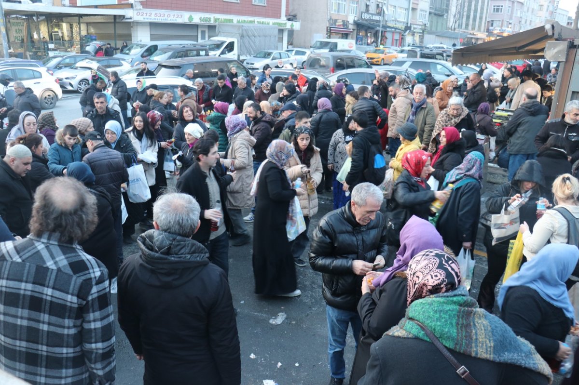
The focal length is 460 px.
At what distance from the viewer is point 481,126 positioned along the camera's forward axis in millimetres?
8188

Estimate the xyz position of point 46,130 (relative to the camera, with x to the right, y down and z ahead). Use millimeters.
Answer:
(-3488, -894, 6559)

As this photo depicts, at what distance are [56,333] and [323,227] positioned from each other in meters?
1.81

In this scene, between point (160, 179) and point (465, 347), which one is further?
point (160, 179)

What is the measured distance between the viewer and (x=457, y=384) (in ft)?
5.97

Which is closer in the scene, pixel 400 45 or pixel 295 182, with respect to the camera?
pixel 295 182

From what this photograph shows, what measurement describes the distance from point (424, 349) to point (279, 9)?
146 feet

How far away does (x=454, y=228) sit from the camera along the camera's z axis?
4.38m

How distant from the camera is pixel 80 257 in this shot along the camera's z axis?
7.59ft

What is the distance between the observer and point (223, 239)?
4637mm

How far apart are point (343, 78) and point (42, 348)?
13.9m

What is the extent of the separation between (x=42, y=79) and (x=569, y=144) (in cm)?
1641

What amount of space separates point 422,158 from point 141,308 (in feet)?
9.67

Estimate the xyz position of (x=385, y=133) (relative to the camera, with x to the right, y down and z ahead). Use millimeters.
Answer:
(2003, -1225, 9508)

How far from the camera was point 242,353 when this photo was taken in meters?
4.16

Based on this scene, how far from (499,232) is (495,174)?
17.6 ft

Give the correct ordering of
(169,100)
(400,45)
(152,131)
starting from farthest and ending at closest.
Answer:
(400,45)
(169,100)
(152,131)

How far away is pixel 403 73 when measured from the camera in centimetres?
1728

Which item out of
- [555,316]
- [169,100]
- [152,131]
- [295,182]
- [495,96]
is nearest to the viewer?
[555,316]

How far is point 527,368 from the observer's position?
6.30ft

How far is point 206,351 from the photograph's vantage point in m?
2.59

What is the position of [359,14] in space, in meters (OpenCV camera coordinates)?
(8.44, -21.41, 54.94)

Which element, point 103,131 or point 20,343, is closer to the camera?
point 20,343
